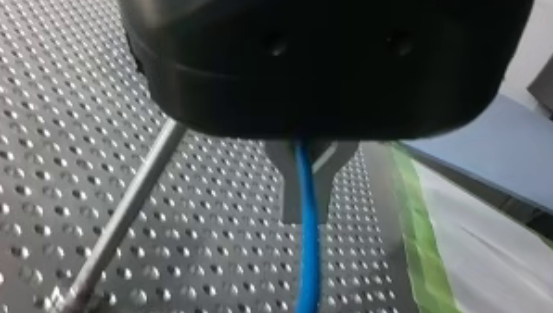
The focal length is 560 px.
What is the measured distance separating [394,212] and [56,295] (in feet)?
1.25

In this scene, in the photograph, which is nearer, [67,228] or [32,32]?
[67,228]

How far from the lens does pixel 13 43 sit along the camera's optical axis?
39.8 centimetres

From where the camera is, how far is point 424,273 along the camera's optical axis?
1.470 feet

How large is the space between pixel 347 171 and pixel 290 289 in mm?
274

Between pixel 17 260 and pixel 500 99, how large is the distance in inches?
50.37

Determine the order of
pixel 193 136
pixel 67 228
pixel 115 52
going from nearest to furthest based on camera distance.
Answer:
1. pixel 67 228
2. pixel 193 136
3. pixel 115 52

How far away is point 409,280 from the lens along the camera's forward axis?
0.42 m

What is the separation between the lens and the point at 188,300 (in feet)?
0.84

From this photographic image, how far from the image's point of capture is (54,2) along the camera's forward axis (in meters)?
0.53

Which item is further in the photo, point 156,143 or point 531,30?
point 531,30

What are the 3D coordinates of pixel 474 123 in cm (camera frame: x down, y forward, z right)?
(-6.3, 108.0, 37.3)

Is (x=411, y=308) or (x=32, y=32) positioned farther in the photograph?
(x=32, y=32)

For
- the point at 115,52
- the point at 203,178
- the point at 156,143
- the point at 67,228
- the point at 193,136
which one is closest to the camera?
the point at 156,143

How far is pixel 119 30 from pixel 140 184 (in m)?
0.40

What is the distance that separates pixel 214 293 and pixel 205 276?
1.0 cm

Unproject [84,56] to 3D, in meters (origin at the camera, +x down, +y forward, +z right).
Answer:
(-0.079, 0.449, -0.152)

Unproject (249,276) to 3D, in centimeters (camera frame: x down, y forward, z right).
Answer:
(6.5, 30.3, -1.5)

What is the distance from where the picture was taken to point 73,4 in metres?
0.55

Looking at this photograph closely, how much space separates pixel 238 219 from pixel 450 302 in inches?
7.28

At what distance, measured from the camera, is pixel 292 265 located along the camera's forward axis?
1.116ft

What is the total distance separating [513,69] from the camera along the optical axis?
56.58 inches

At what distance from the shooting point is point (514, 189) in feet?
2.89
